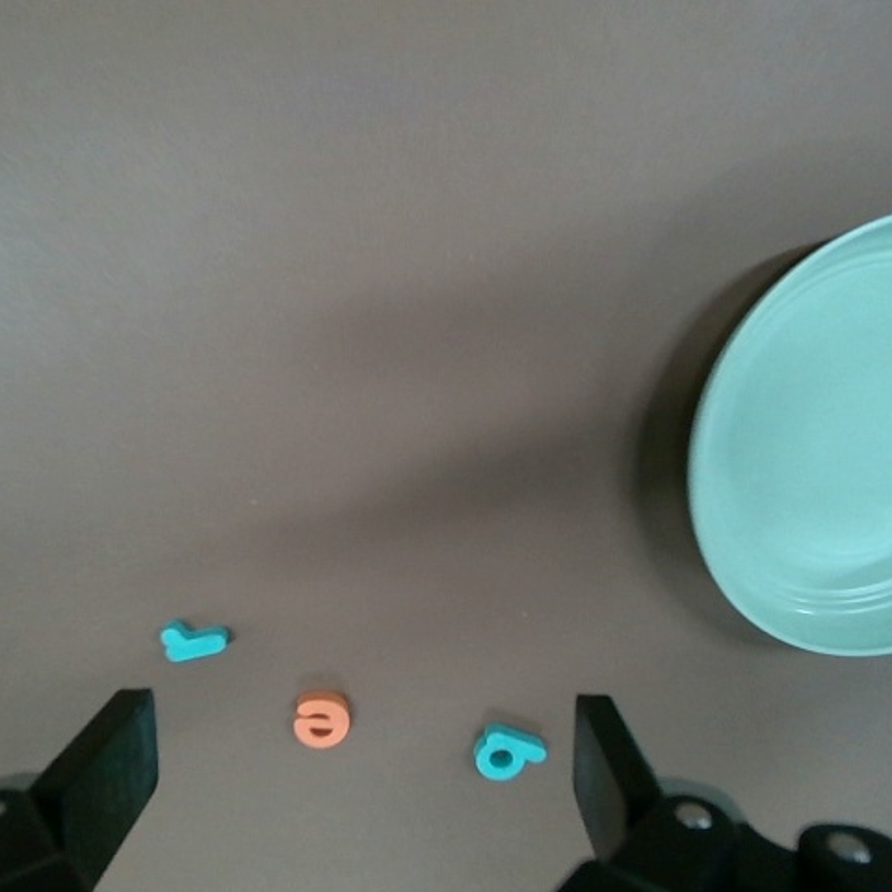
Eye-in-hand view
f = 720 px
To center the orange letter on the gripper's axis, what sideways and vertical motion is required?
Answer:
3.2 cm left and 8.4 cm down.
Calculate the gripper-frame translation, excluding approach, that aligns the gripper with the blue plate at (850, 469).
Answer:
21.1 cm right and 3.1 cm up.
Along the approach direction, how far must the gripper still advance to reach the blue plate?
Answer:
~16.7 cm.
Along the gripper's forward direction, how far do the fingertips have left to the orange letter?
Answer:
~15.4 cm.
